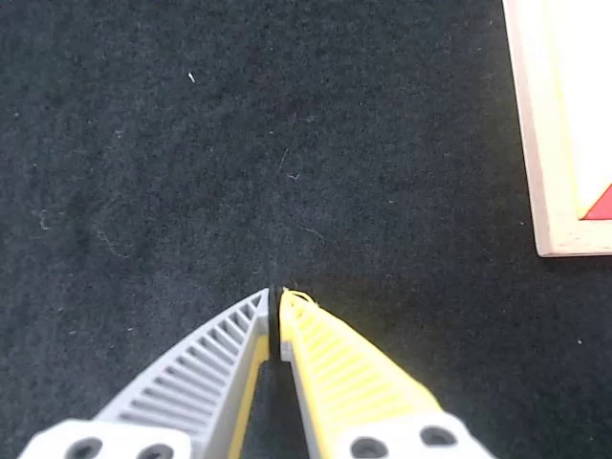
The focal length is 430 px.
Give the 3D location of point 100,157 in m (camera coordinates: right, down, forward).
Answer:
(-0.068, -0.023, 0.151)

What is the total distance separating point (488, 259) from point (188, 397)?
0.107 m

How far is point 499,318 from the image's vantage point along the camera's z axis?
14.3 centimetres

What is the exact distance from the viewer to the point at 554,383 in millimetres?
139

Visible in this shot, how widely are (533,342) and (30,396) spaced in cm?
16.5

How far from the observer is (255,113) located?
152 mm

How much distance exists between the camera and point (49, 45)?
15.7cm

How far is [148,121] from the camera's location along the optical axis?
0.152 meters

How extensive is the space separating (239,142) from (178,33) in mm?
46

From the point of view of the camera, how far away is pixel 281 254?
0.478 ft

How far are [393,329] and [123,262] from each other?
9.2cm

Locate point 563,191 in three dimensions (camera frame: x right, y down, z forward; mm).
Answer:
(88, -11, 143)

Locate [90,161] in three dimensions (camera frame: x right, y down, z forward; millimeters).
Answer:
(-71, -22, 151)

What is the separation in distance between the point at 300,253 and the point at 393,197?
37mm

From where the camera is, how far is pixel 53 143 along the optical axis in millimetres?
152

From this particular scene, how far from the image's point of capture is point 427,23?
0.155 meters

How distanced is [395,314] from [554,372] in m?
0.053

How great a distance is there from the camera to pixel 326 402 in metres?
0.085
